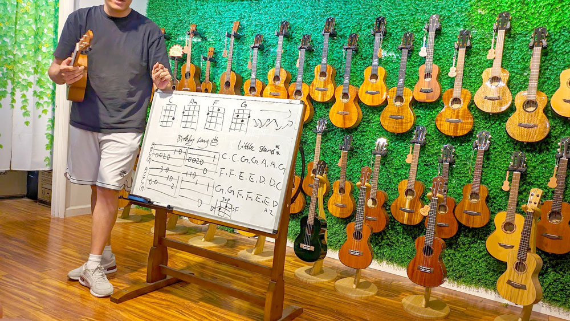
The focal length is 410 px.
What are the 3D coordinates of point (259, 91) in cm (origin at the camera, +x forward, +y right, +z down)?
(338, -21, -57)

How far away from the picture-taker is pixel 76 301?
2.03m

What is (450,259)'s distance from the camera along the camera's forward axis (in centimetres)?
273

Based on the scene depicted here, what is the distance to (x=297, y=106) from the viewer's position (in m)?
1.86

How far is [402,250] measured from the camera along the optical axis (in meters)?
2.89

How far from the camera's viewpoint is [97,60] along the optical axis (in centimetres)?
214

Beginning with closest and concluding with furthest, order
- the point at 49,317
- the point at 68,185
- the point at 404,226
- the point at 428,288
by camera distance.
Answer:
1. the point at 49,317
2. the point at 428,288
3. the point at 404,226
4. the point at 68,185

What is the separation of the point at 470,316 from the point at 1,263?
9.05ft

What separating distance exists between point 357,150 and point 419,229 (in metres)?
0.71

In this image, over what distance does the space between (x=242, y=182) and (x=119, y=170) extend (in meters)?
0.72

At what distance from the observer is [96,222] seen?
2184mm

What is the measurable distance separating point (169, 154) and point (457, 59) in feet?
6.34

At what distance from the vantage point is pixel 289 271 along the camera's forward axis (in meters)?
2.79

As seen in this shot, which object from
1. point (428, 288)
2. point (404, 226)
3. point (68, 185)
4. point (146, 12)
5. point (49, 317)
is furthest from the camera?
point (146, 12)

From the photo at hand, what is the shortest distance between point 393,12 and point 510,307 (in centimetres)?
211

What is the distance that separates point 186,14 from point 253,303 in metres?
3.00

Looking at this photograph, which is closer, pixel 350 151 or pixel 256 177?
pixel 256 177

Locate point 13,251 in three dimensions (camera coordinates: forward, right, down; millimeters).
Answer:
(2643, -1753, 586)

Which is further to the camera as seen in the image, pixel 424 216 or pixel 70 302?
pixel 424 216

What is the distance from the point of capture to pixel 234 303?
2.21 meters

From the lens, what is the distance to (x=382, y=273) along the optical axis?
9.65ft

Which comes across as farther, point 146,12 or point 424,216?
point 146,12

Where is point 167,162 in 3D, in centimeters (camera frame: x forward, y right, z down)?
(209, -60, 1)
